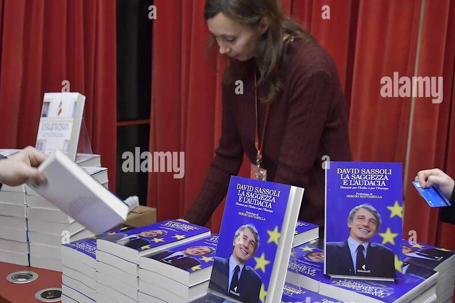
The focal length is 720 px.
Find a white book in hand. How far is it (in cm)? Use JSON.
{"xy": [80, 194], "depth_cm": 142.4}
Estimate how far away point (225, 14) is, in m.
2.010
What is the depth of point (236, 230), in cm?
141.3
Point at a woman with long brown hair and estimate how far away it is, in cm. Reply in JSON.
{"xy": [272, 97], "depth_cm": 203.8}
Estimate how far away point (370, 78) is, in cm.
253.7
